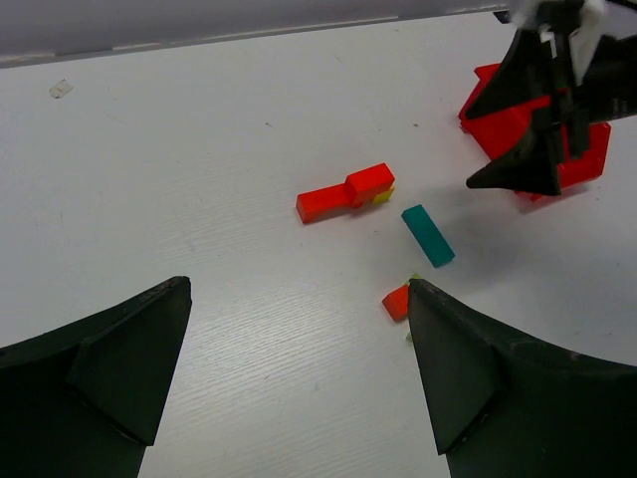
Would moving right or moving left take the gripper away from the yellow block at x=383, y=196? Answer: left
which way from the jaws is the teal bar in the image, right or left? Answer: right
